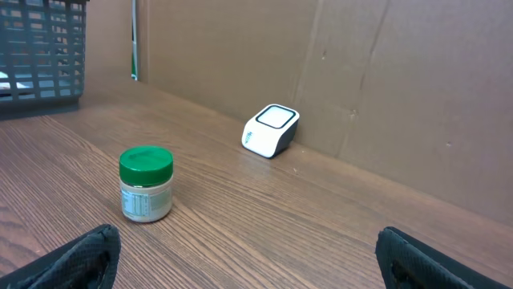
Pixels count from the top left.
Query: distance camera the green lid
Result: about 0.330 m
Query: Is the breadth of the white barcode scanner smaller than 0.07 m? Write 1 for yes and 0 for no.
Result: 0
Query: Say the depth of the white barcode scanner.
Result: about 0.569 m
